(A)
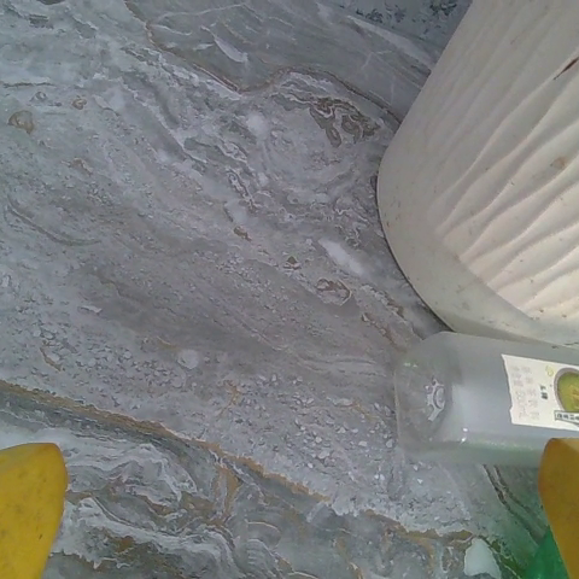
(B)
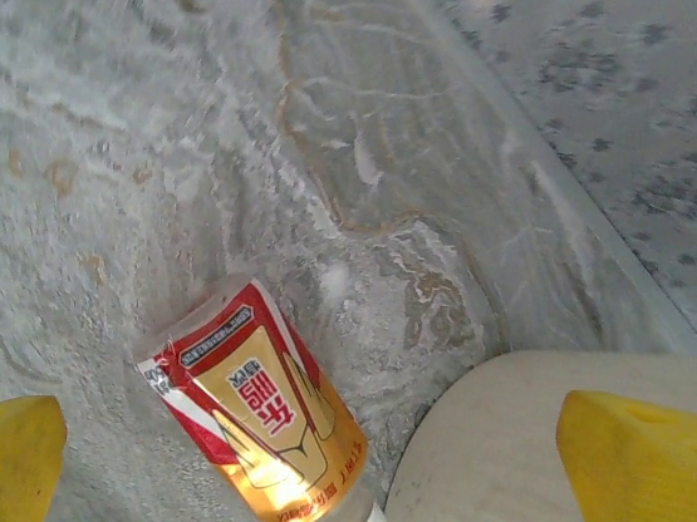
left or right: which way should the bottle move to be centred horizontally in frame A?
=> Left.
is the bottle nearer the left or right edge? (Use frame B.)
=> Left.
